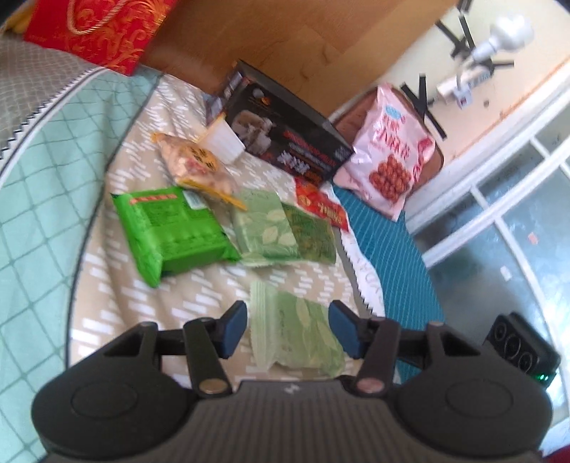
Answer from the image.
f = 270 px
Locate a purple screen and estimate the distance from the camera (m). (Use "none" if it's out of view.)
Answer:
none
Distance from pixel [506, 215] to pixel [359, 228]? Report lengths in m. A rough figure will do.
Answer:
0.46
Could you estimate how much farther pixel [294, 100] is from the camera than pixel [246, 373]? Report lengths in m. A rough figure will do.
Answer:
0.23
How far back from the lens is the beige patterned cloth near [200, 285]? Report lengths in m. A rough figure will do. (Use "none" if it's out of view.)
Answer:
0.17
